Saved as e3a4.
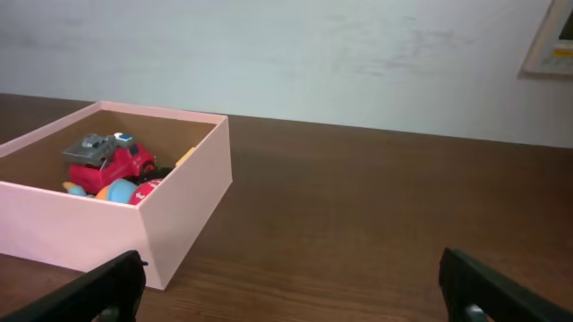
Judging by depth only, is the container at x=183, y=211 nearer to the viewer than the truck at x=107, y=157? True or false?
True.
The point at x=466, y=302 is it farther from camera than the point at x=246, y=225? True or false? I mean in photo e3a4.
False.
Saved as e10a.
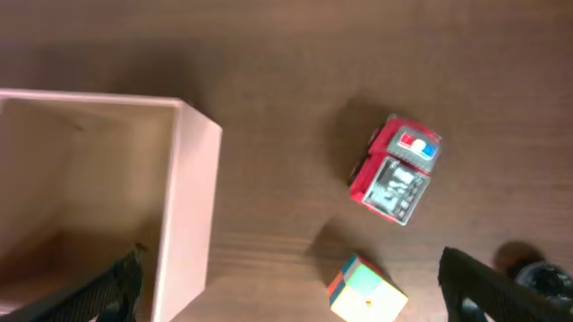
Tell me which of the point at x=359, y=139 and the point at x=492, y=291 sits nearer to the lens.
point at x=492, y=291
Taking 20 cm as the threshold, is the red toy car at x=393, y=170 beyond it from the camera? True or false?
True.
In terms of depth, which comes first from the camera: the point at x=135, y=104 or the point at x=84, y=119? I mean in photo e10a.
point at x=135, y=104
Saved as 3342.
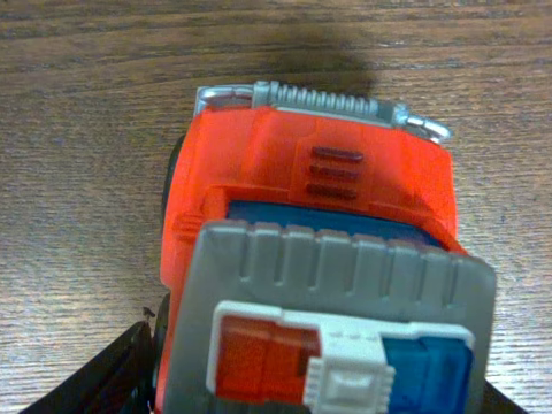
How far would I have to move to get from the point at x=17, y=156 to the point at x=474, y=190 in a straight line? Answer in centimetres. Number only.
13.4
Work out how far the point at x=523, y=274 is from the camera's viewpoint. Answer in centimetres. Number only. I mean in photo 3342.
12.5
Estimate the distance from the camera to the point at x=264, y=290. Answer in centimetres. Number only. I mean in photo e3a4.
28.0
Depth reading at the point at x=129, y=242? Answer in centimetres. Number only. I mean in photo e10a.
32.7
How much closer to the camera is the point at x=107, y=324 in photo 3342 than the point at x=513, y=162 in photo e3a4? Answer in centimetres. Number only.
39.7
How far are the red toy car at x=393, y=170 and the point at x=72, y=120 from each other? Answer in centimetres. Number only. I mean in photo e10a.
35.5
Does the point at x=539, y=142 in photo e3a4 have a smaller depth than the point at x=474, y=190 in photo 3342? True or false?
False.
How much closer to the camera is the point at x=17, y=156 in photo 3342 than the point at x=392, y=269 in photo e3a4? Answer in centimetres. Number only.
20.4
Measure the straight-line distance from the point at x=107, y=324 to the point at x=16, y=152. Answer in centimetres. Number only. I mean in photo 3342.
5.8
